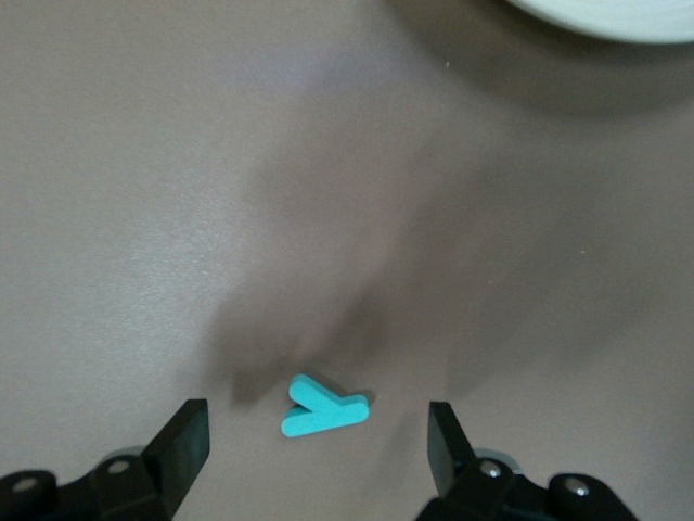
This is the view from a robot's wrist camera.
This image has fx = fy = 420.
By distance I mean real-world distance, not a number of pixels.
**Question:** distance the spot at (423, 431) and the spot at (572, 491)
**Answer:** 8.3cm

**Question:** distance the spot at (196, 250) and the spot at (129, 162)
**Answer:** 4.0cm

**Question:** distance the spot at (4, 249) and the spot at (372, 323)
**Answer:** 14.4cm

